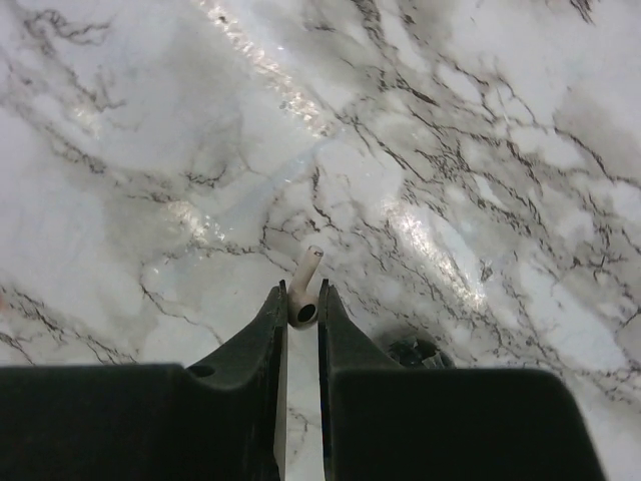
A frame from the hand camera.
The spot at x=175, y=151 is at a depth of 0.175 m.
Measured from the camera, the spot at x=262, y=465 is 0.077 m away.
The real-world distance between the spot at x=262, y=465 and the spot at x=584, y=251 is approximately 0.176 m.
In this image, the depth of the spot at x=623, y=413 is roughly 0.197 m.
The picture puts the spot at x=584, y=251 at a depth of 0.183 m.
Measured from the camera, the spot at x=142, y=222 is 0.180 m away.
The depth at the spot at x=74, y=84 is 0.170 m.
